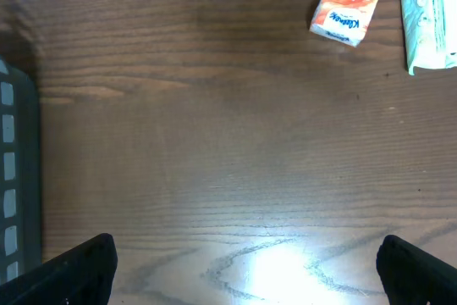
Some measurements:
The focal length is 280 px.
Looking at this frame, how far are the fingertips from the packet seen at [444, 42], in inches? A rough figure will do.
My estimate: 12 in.
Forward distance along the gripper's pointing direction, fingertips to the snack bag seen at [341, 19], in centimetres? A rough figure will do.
Looks like 23 cm.
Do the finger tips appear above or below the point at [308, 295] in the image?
In the image, the finger tips are above the point at [308, 295].
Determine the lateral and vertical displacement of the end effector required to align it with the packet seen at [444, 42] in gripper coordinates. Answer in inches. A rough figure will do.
Shift 8 in to the right and 2 in up.
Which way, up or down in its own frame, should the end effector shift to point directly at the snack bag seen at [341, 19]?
Move the gripper up.
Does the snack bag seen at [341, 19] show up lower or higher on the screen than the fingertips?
In the camera image, the snack bag seen at [341, 19] appears higher than the fingertips.
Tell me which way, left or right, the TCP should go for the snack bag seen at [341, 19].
Right.
